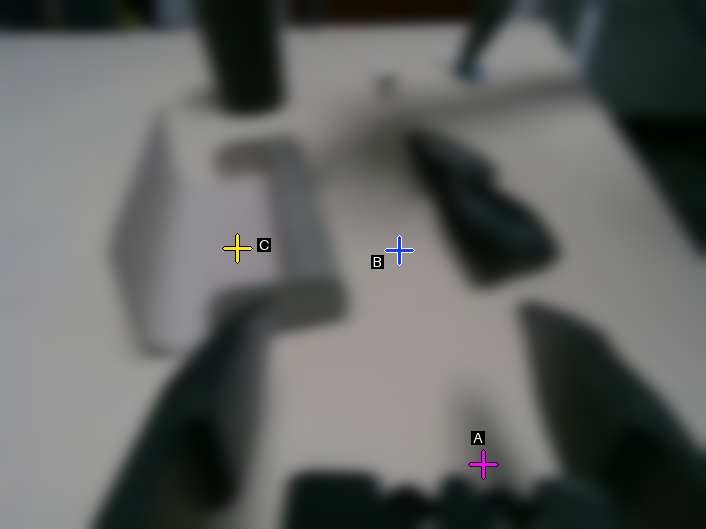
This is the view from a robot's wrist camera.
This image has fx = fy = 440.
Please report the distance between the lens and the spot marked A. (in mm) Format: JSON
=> {"value_mm": 135}
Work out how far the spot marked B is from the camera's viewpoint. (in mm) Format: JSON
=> {"value_mm": 222}
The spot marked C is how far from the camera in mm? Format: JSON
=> {"value_mm": 230}
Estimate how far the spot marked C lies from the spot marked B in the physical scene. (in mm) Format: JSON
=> {"value_mm": 86}
